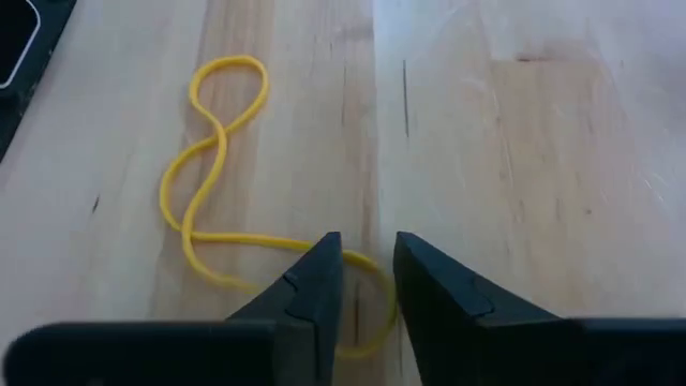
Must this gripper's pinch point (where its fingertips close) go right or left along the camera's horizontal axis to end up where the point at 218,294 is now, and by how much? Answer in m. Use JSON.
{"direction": "left", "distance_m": 0.049}

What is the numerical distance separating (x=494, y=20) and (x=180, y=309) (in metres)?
0.159

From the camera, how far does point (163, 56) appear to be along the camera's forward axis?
0.487 feet

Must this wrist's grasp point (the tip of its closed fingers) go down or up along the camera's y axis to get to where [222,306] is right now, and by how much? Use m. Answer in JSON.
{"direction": "down", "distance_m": 0.018}

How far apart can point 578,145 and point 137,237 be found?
15.5 centimetres

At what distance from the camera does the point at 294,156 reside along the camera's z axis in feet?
0.409

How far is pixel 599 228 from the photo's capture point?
10.9 cm

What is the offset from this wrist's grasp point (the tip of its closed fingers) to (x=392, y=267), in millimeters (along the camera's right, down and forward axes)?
(6, 5, -1)

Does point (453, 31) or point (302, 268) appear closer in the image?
point (302, 268)

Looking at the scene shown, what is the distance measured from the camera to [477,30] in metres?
0.140

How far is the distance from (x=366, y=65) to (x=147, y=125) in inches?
3.48

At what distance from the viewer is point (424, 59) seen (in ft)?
0.447

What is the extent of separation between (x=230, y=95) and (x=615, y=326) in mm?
135

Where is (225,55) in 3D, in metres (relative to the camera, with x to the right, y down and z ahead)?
(-0.048, -0.057, 0.146)

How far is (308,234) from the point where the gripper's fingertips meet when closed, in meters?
0.022

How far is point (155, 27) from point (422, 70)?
0.119 metres

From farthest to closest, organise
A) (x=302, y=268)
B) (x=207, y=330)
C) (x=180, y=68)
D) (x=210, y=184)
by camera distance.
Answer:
(x=180, y=68), (x=210, y=184), (x=302, y=268), (x=207, y=330)

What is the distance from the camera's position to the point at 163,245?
0.118m

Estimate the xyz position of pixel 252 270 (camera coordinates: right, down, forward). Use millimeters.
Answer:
(-29, 26, 113)

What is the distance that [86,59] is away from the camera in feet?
0.493

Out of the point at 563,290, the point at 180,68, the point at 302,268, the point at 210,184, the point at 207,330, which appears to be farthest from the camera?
the point at 180,68

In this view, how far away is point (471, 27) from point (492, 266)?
9.6 centimetres

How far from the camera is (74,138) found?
0.136 m

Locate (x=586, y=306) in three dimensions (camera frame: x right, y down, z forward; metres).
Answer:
(0.072, 0.034, 0.101)

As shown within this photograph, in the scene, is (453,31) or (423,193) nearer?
(423,193)

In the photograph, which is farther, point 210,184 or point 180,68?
point 180,68

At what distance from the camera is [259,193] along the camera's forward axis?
12.2 centimetres
